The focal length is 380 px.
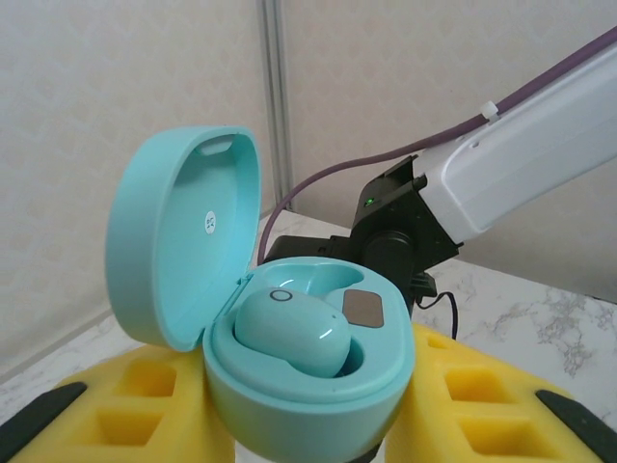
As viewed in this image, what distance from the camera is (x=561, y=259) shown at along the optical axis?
0.644 meters

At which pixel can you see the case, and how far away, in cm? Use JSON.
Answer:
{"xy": [308, 386], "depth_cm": 5.5}

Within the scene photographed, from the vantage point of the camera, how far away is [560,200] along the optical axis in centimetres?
60.5

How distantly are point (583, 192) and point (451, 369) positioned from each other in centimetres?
66.3

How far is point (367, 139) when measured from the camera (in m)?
0.758

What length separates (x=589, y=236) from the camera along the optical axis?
0.604 metres

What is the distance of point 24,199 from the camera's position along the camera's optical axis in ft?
1.578

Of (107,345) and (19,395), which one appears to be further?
(107,345)

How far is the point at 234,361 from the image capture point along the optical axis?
2.36 inches

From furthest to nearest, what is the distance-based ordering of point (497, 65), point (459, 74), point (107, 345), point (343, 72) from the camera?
point (343, 72) → point (459, 74) → point (497, 65) → point (107, 345)

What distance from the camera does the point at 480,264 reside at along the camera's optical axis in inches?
28.83

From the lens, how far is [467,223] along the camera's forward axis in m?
0.237

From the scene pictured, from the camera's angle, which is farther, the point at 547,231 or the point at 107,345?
the point at 547,231

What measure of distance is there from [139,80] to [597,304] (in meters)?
0.771

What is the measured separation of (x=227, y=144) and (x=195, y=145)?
0.020 metres

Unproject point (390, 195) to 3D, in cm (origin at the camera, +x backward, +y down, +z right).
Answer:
(-25.0, -2.4, 5.6)

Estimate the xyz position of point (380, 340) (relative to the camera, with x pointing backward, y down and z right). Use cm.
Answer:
(-6.8, 2.0, 1.3)

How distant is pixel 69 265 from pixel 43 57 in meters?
0.284
